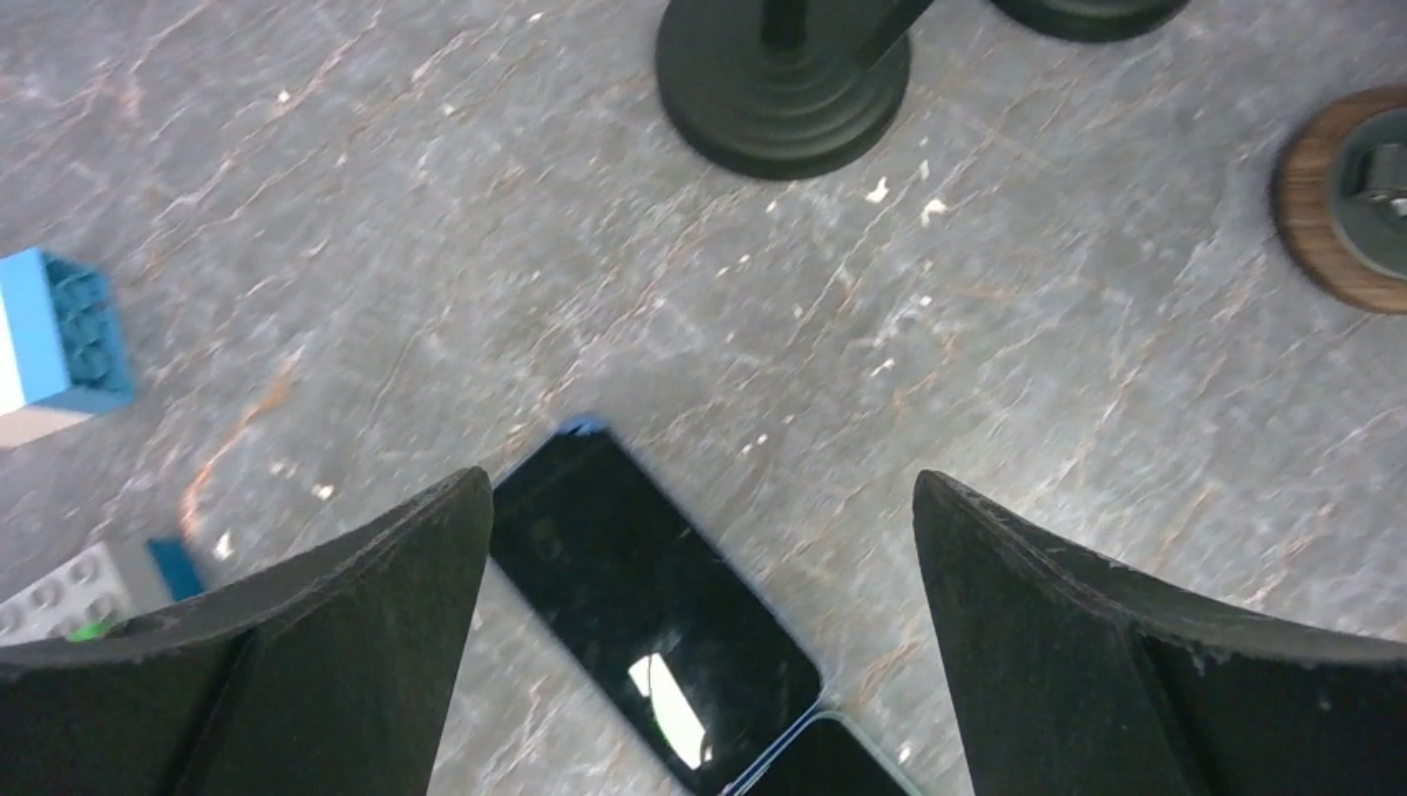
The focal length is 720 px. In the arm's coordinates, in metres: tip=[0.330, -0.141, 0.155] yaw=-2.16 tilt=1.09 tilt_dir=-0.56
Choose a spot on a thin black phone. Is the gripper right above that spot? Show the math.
Thin black phone: at (661, 622)
Where the gripper would land: (734, 519)
Error right in the picture: about -0.029 m
Error up in the picture: about -0.039 m
Picture right, in the arm's axes = (cos(yaw), sin(yaw)) = (cos(-2.16), sin(-2.16)) = (-0.556, -0.831)
Picture up, in the arm's axes = (-sin(yaw), cos(yaw)) = (0.831, -0.556)
Move = error right * picture right + error up * picture up = -0.029 * (-0.556, -0.831) + (-0.039) * (0.831, -0.556) = (-0.016, 0.046) m
New position = tip + move = (0.330, -0.141) + (-0.016, 0.046) = (0.314, -0.095) m
Length of the move = sqrt((-0.016)^2 + 0.046^2) = 0.049 m
Lined up (within 0.02 m)? 0.049 >= 0.02, so no
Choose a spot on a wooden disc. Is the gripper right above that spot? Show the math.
Wooden disc: at (1346, 277)
Where the gripper would land: (734, 519)
Error right in the picture: about 0.247 m
Error up in the picture: about 0.092 m
Picture right, in the arm's axes = (cos(yaw), sin(yaw)) = (cos(-2.16), sin(-2.16)) = (-0.556, -0.831)
Picture up, in the arm's axes = (-sin(yaw), cos(yaw)) = (0.831, -0.556)
Move = error right * picture right + error up * picture up = 0.247 * (-0.556, -0.831) + 0.092 * (0.831, -0.556) = (-0.061, -0.256) m
New position = tip + move = (0.330, -0.141) + (-0.061, -0.256) = (0.269, -0.397) m
Length of the move = sqrt((-0.061)^2 + (-0.256)^2) = 0.263 m
Lined up (within 0.02 m)? 0.263 >= 0.02, so no
